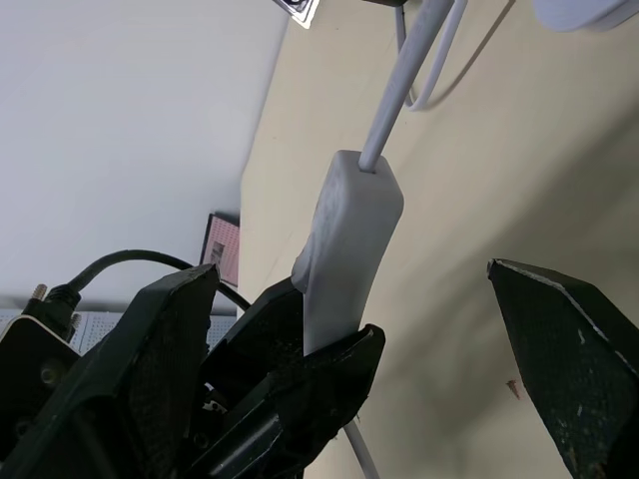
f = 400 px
Q1. What is the depth value of pixel (70, 293) in cm?
A1. 14

Q2. Looking at this photo, what's the depth of pixel (505, 42) in cm?
A2. 16

Q3. depth of pixel (449, 98)
Report lengths in cm.
A3. 19

Q4. is pixel (59, 364) further away than 20 centimetres from cam
A4. no

Q5. i need the depth for pixel (607, 394)
Report lengths in cm.
A5. 6

Q6. Depth estimate for pixel (631, 251), please. Report lengths in cm.
A6. 11

